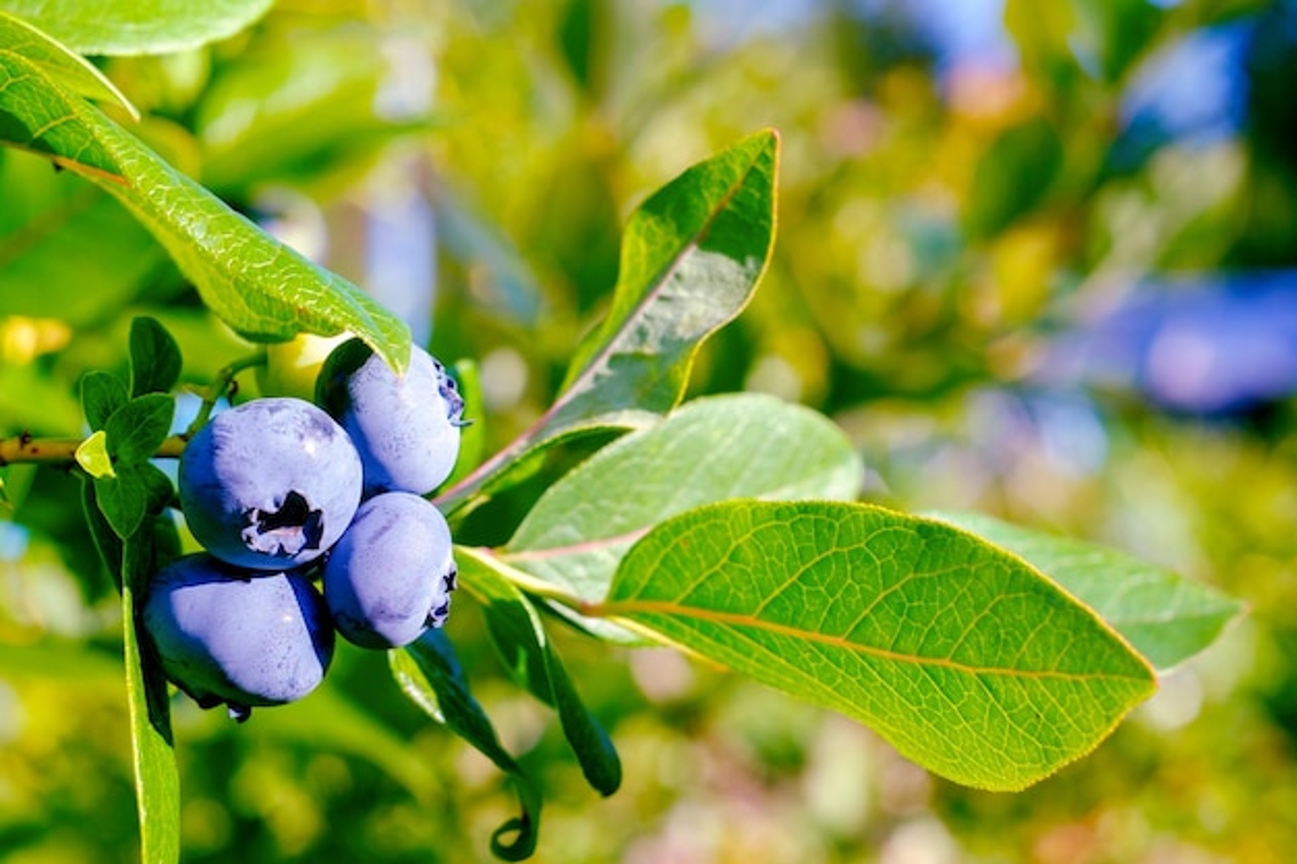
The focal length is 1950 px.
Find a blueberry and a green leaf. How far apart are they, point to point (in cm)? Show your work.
Blueberry: at (237, 632), depth: about 15.7 cm
Green leaf: at (889, 630), depth: about 16.6 cm
Gap in the image plane: about 5.4 cm
Depth gap = 16.6 - 15.7 = 0.9 cm
Straight-line distance = sqrt(gap in the image plane^2 + depth gap^2) = sqrt(5.4^2 + 0.9^2) = 5.5 cm
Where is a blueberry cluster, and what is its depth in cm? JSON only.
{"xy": [309, 531], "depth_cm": 15.9}
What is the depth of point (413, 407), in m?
0.165
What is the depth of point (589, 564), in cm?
19.6
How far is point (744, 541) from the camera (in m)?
0.172
